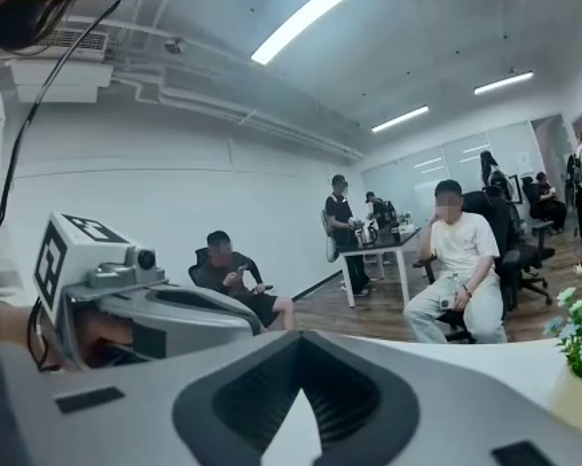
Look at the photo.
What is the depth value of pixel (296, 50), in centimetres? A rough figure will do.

234 centimetres

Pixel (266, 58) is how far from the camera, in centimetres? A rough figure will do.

160 centimetres

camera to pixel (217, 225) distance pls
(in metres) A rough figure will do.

2.52 metres

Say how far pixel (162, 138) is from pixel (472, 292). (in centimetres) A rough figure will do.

325 centimetres

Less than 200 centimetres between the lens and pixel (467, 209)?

yes

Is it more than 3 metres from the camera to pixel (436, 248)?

no

